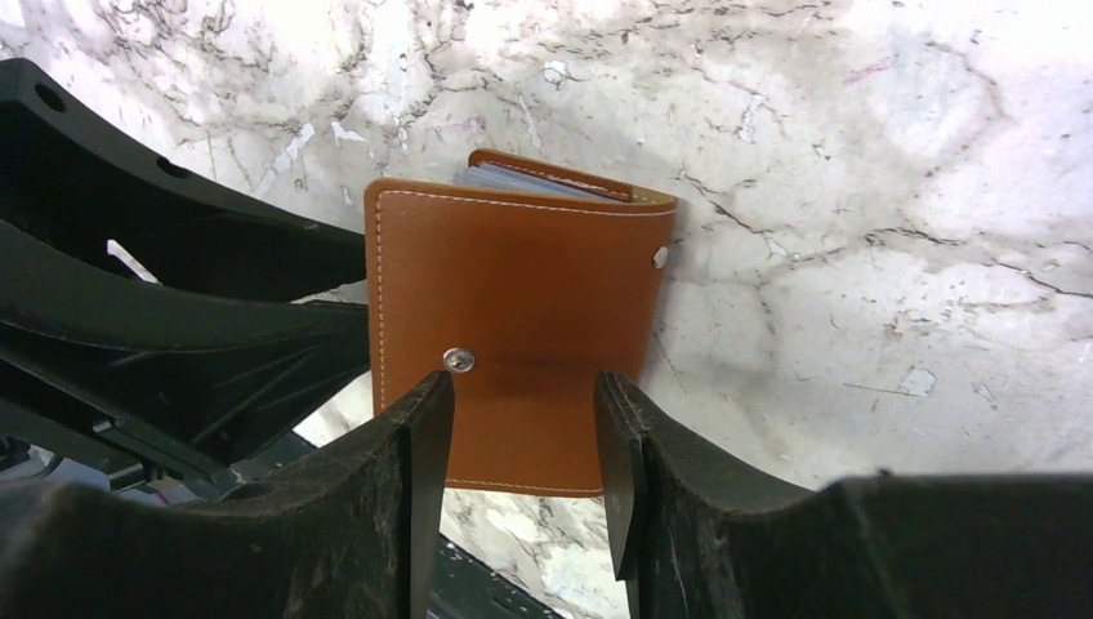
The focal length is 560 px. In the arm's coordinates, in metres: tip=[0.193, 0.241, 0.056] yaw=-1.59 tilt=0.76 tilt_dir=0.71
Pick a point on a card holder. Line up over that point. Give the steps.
Card holder: at (513, 276)
Going straight down, the gripper lands at: (559, 359)
Error right in the picture ≈ -0.008 m
Error up in the picture ≈ 0.026 m
Picture right, in the arm's axes = (cos(yaw), sin(yaw)) = (cos(-1.59), sin(-1.59)) = (-0.019, -1.000)
Picture up, in the arm's axes = (-sin(yaw), cos(yaw)) = (1.000, -0.019)
Move = error right * picture right + error up * picture up = -0.008 * (-0.019, -1.000) + 0.026 * (1.000, -0.019) = (0.026, 0.008) m
New position = tip + move = (0.193, 0.241) + (0.026, 0.008) = (0.219, 0.249) m
Length of the move = sqrt(0.026^2 + 0.008^2) = 0.027 m
Lined up already (within 0.02 m)? 0.027 >= 0.02, so no
